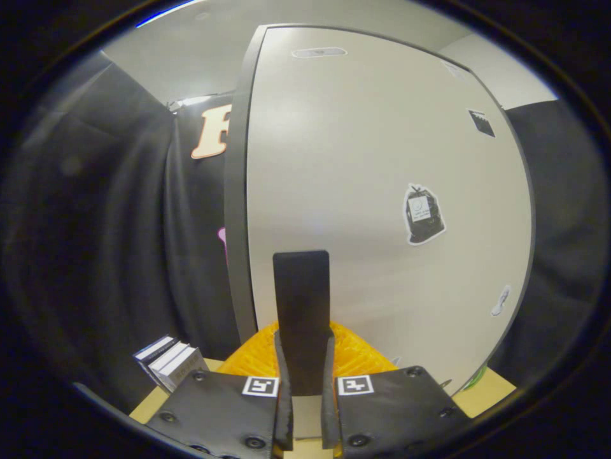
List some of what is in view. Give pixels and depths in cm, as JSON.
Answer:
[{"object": "door handle", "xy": [303, 299], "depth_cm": 11.4}]

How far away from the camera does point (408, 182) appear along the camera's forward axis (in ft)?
0.470

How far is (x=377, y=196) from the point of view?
0.471ft

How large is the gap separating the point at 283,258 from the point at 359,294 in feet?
0.240

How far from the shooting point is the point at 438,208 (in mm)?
144

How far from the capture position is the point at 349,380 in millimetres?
63

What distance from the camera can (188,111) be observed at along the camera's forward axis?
0.704m

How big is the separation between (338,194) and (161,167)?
820mm

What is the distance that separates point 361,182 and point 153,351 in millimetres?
553

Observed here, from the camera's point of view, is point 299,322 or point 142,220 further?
point 142,220

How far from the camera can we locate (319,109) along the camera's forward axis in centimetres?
14.3

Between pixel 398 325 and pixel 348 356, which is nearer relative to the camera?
pixel 348 356

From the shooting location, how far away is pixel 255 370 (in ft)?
0.252

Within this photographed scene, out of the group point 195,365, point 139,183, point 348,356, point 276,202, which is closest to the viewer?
point 348,356

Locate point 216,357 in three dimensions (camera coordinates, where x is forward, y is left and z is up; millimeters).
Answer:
(612, 353, -565)

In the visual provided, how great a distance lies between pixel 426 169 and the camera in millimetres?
144

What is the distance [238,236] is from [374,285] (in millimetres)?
107

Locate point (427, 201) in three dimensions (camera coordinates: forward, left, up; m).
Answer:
(0.144, -0.096, 0.027)
